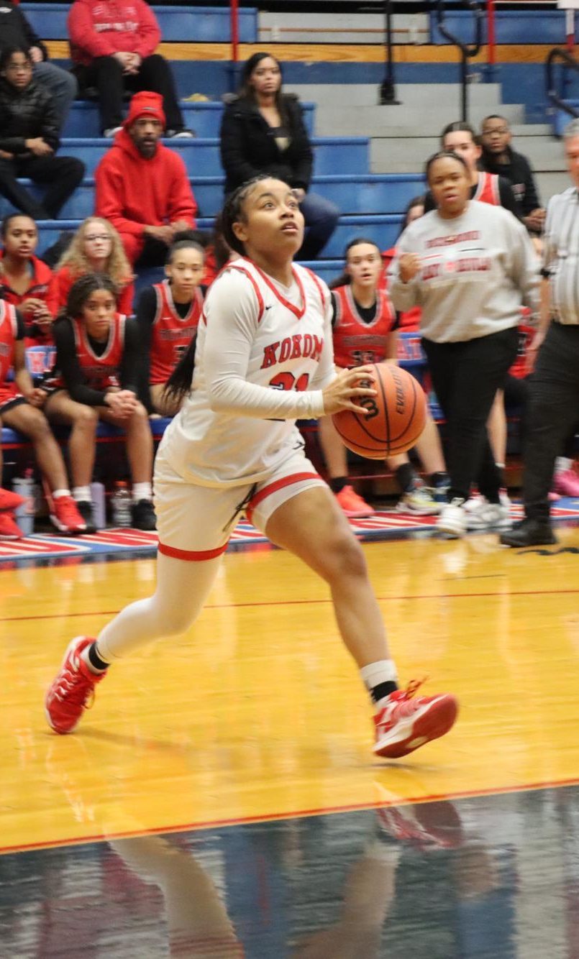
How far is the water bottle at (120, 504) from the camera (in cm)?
1364.3
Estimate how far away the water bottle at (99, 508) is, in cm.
1360.9
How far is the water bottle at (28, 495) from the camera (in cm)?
1350.8
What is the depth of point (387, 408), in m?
6.682
